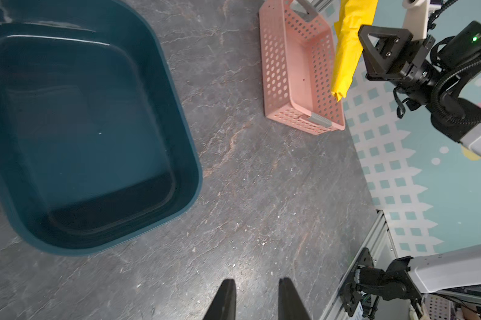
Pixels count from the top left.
For the fingers to point right at the dark blue tub at (70,103), the wrist-cam view says move up.
Measured sideways from the fingers, the position of the pink perforated basket at (307,115) is 4 inches right.
The lateral shift required before the jaws line up with the dark blue tub at (70,103) is 8 inches left.
